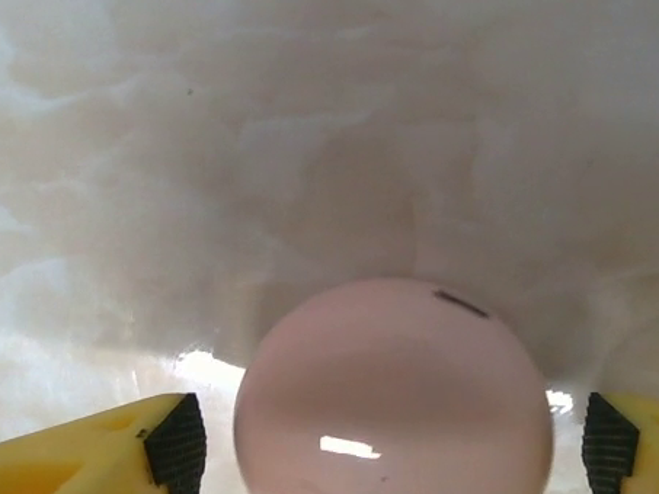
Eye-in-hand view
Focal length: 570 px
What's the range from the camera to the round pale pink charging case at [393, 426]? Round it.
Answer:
3 inches
